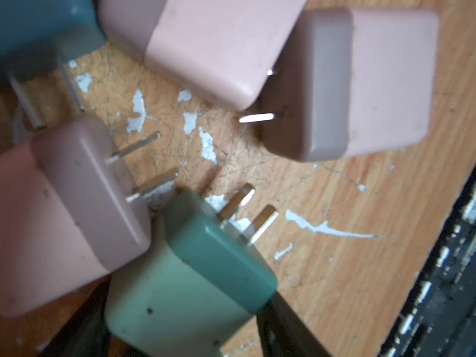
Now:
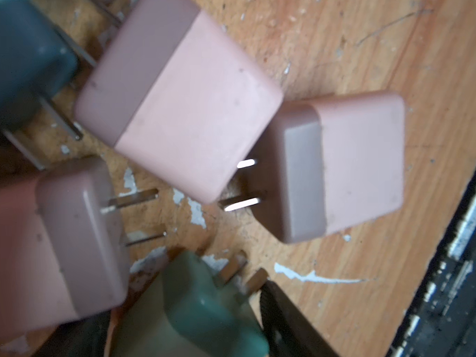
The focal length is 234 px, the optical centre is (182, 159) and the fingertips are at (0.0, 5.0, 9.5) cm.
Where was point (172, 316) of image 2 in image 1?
[174, 243]
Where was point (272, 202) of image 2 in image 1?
[291, 118]
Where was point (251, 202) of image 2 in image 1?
[268, 116]
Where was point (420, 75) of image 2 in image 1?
[444, 15]
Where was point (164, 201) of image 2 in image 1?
[174, 131]
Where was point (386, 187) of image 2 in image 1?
[412, 112]
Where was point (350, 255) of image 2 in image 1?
[364, 207]
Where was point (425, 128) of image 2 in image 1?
[447, 74]
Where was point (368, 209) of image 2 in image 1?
[392, 133]
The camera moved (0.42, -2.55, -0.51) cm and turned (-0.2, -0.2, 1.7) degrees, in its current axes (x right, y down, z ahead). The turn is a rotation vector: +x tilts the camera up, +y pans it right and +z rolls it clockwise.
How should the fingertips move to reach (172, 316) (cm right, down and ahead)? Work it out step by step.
In image 1: (174, 243)
Lens distortion: small
Without the rotation = (174, 243) rotated by (0.2, 0.2, -1.7) degrees = (177, 242)
Parallax in y = 242 - 316 = -74 px
Pixels from centre = 242 - 159 = 83 px
Depth = (focal length × move down - pixels from centre × move ahead) / parallax = (234 × (-2.55) - 83 × (-0.51)) / (-74) = (-596.7 - (-42.33)) / (-74) = -554.37 / (-74) = 7.5 cm
Right of the camera ≈ -0.3 cm
Down from the camera ≈ 4.7 cm
From the fingertips = (right, down, depth) - fingertips = (-0.3, 4.7, 7.5) - (0.0, 5.0, 9.5) = (-0.3, -0.3, -2.0) cm
Would the fingertips close on that exact spot? maybe
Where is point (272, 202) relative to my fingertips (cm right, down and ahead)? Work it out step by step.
In image 1: (291, 118)
Lens distortion: small
Without the rotation = (291, 118) rotated by (0.2, 0.2, -1.7) degrees = (291, 114)
Parallax in y = 114 - 202 = -88 px
Pixels from centre = 114 - 159 = -45 px
Depth = (focal length × move down - pixels from centre × move ahead) / parallax = (234 × (-2.55) - (-45) × (-0.51)) / (-88) = (-596.7 - 22.95) / (-88) = -619.65 / (-88) = 7.0 cm
Right of the camera = (x - centre x) × depth / focal length = (272 - 182) × 7.0 / 234 = 2.7 cm
Down from the camera = (y - centre y) × depth / focal length = (202 - 159) × 7.0 / 234 = 1.3 cm
From the fingertips = (right, down, depth) - fingertips = (2.7, 1.3, 7.0) - (0.0, 5.0, 9.5) = (2.7, -3.7, -2.5) cm
Would the fingertips close on that exact spot? no
